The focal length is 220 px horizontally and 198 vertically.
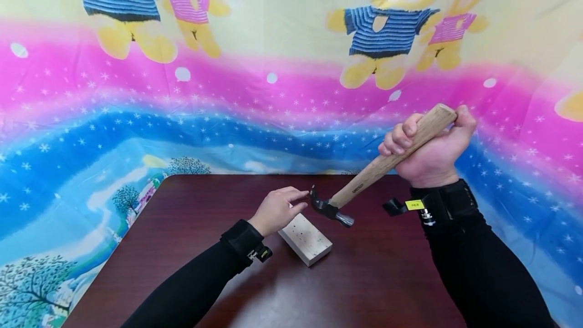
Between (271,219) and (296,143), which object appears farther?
(296,143)

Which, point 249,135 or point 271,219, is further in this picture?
point 249,135

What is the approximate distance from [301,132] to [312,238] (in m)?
0.334

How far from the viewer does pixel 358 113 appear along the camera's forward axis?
654 millimetres

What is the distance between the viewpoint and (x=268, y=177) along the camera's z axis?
0.845 meters

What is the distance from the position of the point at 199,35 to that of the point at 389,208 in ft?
1.828

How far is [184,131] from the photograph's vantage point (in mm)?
666

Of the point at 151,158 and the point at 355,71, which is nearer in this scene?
the point at 355,71

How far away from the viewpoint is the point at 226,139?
0.721 metres

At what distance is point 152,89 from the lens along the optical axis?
0.569 meters

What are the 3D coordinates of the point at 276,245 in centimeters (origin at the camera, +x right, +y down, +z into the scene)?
(-4.1, 24.6, 58.5)

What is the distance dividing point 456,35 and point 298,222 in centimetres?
65.5

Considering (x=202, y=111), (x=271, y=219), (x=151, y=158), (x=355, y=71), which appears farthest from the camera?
(x=151, y=158)

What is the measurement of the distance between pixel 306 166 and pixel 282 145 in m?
0.135

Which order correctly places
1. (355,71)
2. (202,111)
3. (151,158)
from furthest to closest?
(151,158) > (202,111) > (355,71)

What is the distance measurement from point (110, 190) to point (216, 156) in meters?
0.305

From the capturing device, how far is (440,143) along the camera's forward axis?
29.3cm

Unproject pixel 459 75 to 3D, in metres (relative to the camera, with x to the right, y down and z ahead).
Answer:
(0.466, -0.273, 0.597)

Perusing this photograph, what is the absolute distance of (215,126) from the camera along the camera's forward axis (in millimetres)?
691

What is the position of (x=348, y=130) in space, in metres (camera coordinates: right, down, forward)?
(0.184, -0.119, 0.689)

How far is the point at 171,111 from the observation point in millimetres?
618

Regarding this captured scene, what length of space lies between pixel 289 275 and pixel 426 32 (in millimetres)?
698

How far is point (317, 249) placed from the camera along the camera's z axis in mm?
526
